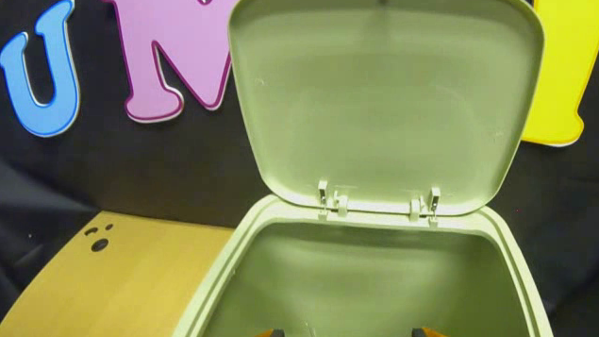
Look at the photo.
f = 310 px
more remote of the open garbage bin at <194, 304> and pixel <435, 247>: Pixel <435, 247>
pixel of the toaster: Can't see any toaster
sensor-to-raised lid at <386, 86> distance: 174 millimetres
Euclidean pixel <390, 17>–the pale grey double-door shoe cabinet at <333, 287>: Not in the image
lens-to-pixel <179, 56> distance: 346 millimetres
